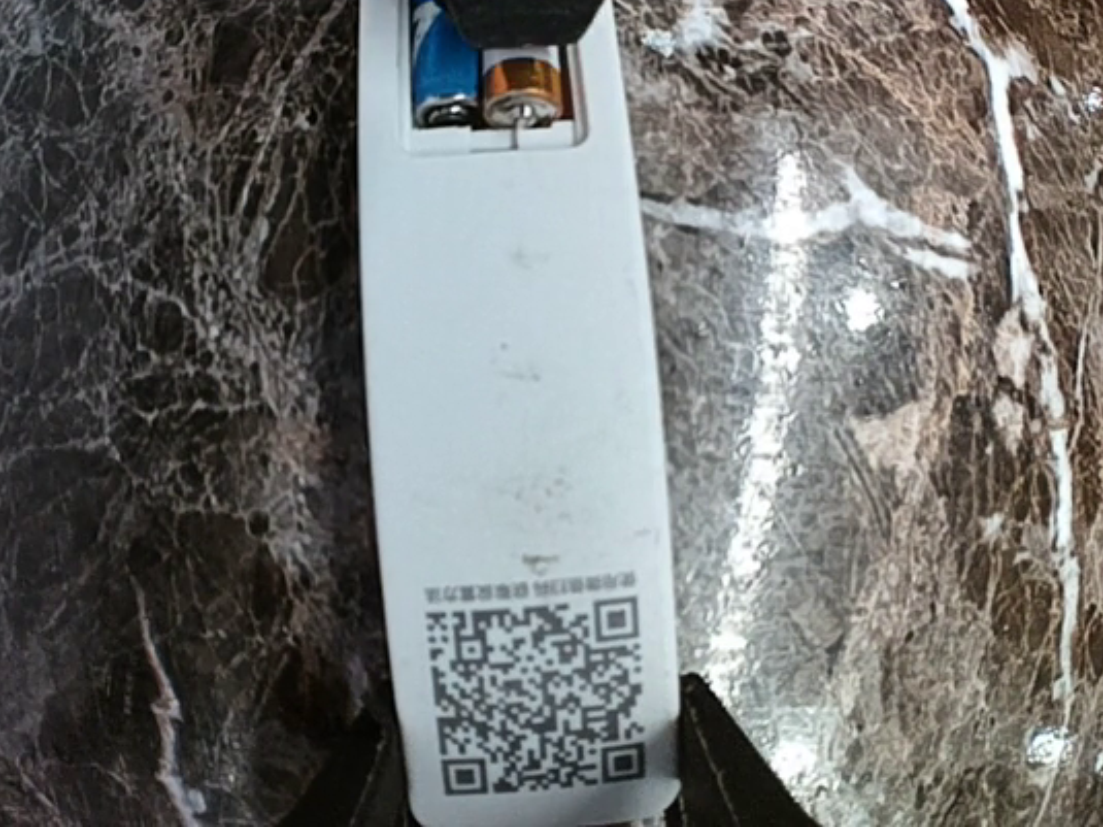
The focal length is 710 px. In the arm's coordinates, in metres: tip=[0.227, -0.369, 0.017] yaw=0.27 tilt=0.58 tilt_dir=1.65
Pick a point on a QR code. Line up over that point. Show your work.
QR code: at (537, 683)
Spot straight below the gripper: (543, 710)
Error right in the picture ≈ -0.003 m
Error up in the picture ≈ 0.010 m
Picture right, in the arm's axes = (cos(yaw), sin(yaw)) = (cos(0.27), sin(0.27)) = (0.964, 0.267)
Picture up, in the arm's axes = (-sin(yaw), cos(yaw)) = (-0.267, 0.964)
Move = error right · picture right + error up · picture up = -0.003 · (0.964, 0.267) + 0.010 · (-0.267, 0.964) = (-0.006, 0.009) m
New position = tip + move = (0.227, -0.369) + (-0.006, 0.009) = (0.221, -0.360) m
Length of the move = √((-0.006)² + 0.009²) = 0.011 m
Lined up before moving (within 0.02 m)? 0.011 < 0.02, so yes
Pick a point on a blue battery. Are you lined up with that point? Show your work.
Blue battery: at (446, 62)
Spot straight below the gripper: (543, 710)
Error right in the picture ≈ -0.013 m
Error up in the picture ≈ 0.088 m
Picture right, in the arm's axes = (cos(yaw), sin(yaw)) = (cos(0.27), sin(0.27)) = (0.964, 0.267)
Picture up, in the arm's axes = (-sin(yaw), cos(yaw)) = (-0.267, 0.964)
Move = error right · picture right + error up · picture up = -0.013 · (0.964, 0.267) + 0.088 · (-0.267, 0.964) = (-0.036, 0.081) m
New position = tip + move = (0.227, -0.369) + (-0.036, 0.081) = (0.191, -0.288) m
Length of the move = √((-0.036)² + 0.081²) = 0.089 m
Lined up (within 0.02 m)? 0.089 ≥ 0.02, so no
